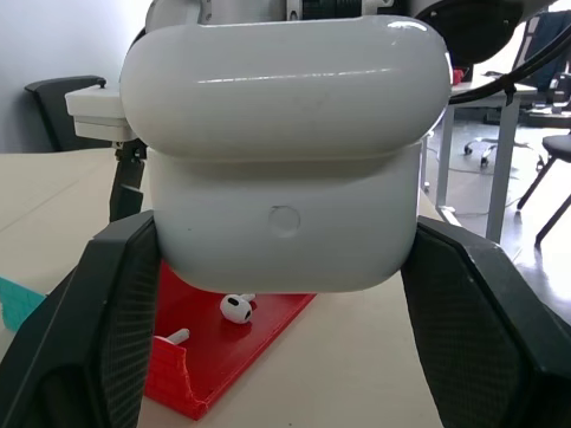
[INFO] estimated depth of the spot at [240, 227]: 86 mm
[INFO] the spot at [455, 235] depth from viewpoint: 85 mm
[INFO] the spot at [303, 99] observed depth: 72 mm
